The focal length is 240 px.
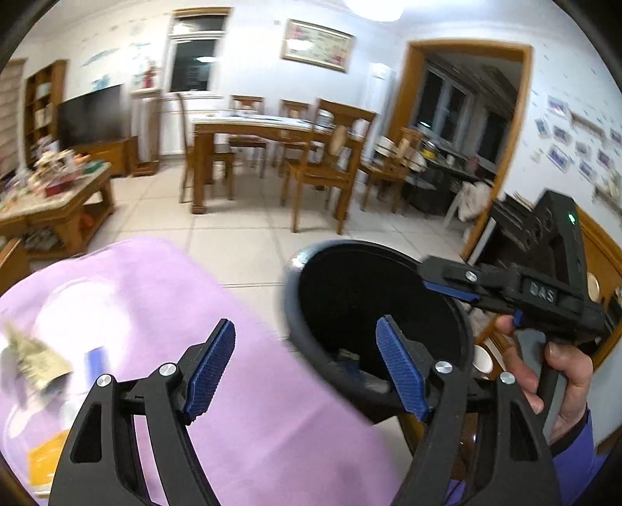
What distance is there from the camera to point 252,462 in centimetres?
12.7

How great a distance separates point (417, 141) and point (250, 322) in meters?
2.857

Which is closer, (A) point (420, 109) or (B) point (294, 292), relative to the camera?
(B) point (294, 292)

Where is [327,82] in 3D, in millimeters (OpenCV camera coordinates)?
(309, -2598, 2819)

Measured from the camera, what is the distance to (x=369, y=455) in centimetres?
14.4

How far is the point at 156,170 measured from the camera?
8.309 ft

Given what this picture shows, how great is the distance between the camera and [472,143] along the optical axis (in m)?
3.665

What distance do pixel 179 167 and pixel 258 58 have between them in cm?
186.8

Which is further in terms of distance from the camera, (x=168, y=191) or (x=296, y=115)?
(x=296, y=115)

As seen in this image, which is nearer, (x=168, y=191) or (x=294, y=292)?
(x=294, y=292)

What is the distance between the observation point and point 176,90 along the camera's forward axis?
2350 millimetres

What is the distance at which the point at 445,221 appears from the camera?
277.4 cm

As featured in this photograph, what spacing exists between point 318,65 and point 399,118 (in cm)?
148.3

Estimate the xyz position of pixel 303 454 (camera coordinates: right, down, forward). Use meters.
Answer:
(-0.002, 0.148, 0.139)

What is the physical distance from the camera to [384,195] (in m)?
3.086

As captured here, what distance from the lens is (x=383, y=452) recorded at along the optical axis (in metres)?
0.147

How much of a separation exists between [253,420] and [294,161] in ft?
6.854

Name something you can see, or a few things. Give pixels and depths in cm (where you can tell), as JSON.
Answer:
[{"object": "cluttered coffee table", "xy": [59, 198]}, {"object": "crumpled wrapper", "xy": [35, 358]}, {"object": "white cup", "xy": [480, 360], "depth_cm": 43.0}, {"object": "purple cloth", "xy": [187, 311], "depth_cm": 22.7}, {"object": "black round trash bin", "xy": [296, 304], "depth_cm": 25.1}, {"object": "orange packet", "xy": [45, 461]}]
